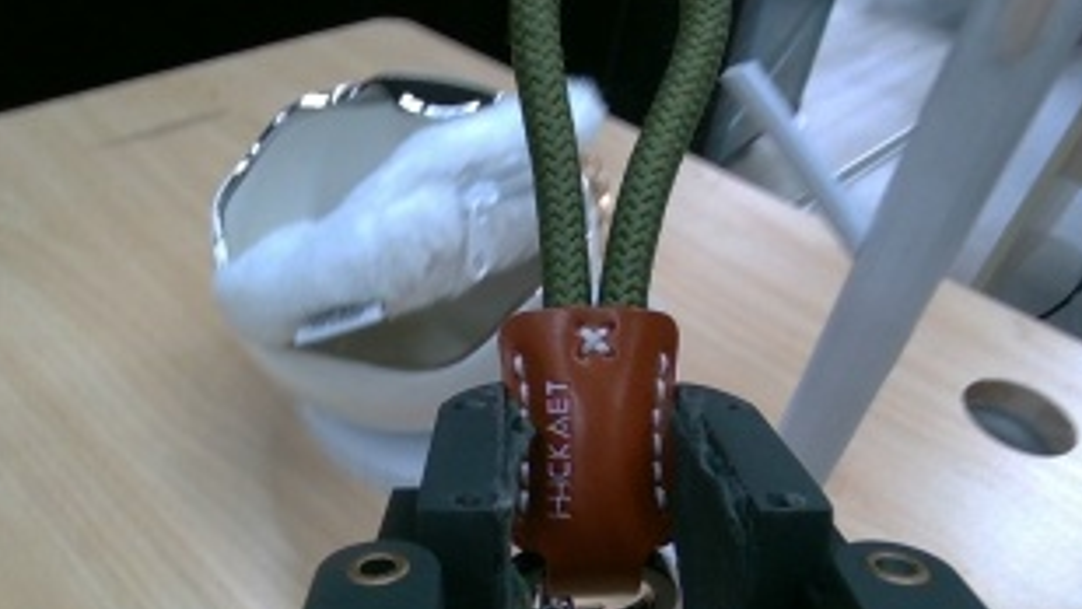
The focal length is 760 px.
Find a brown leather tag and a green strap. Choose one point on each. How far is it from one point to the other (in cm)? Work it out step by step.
Brown leather tag: at (586, 355), depth ≈ 9.7 cm
Green strap: at (688, 78), depth ≈ 10.5 cm
Gap across the image ≈ 4.1 cm
Depth gap = 10.5 - 9.7 = 0.8 cm
Straight-line distance = √(gap across the image² + depth gap²) = √(4.1² + 0.8²) = 4.2 cm
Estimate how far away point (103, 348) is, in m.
0.33
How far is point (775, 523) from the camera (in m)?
0.07
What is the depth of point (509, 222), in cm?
21.6
